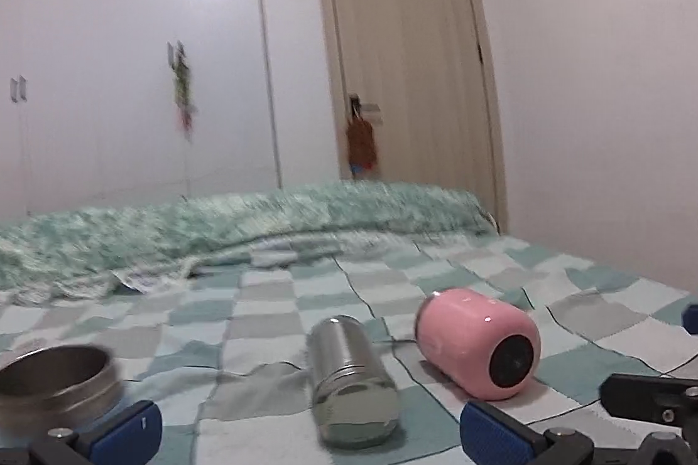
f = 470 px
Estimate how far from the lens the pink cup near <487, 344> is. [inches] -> It's 13.8in away.
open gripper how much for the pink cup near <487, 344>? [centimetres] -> roughly 7.8cm
